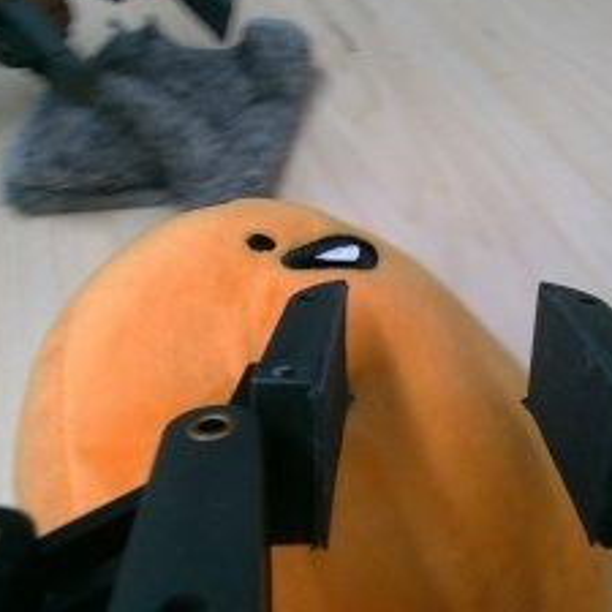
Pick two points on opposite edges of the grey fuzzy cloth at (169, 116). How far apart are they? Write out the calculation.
Actual size ≈ 13.2 cm
Edges: (24, 124), (299, 110)
Size in the image = sqrt((299 - 24)^2 + (124 - 110)^2) = 275 px
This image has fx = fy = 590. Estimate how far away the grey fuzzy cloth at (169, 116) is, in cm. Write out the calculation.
Distance = focal length * actual size / size in the image = 590 * 13.2 / 275 = 28.3 cm
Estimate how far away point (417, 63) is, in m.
0.350
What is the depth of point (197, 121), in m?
0.272
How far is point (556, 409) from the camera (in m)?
0.091
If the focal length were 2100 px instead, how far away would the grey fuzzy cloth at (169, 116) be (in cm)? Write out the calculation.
Distance = focal length * actual size / size in the image = 2100 * 13.2 / 275 = 100.8 cm
